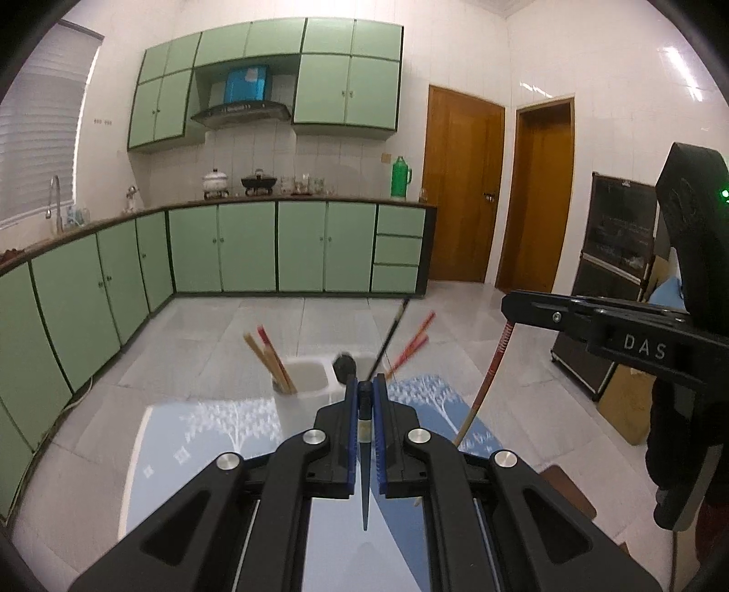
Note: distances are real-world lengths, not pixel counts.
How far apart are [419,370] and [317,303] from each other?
0.992 meters

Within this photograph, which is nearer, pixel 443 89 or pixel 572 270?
pixel 572 270

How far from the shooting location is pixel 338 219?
192.9 cm

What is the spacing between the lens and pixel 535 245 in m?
2.291

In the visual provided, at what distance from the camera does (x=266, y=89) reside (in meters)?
1.692

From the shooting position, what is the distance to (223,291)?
2.037m

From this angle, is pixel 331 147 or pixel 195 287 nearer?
pixel 195 287

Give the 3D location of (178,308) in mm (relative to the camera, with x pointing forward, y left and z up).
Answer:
(1799, 1426, 5)

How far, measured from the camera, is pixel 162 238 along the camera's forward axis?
169.3 cm

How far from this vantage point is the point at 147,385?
103.5 cm

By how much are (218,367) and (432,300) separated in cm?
170.1

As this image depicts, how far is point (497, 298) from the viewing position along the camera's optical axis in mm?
2508

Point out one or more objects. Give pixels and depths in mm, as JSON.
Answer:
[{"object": "white holder", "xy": [310, 371], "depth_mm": 358}, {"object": "grey-blue bench", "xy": [205, 437], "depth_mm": 344}]

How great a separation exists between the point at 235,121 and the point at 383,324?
209.2 cm

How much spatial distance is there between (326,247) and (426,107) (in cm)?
166.5

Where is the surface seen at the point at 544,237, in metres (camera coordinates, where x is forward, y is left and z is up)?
(2.135, -1.665, 0.667)

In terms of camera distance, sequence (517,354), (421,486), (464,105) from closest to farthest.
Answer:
(421,486) < (517,354) < (464,105)

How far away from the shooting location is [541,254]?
2.213 m
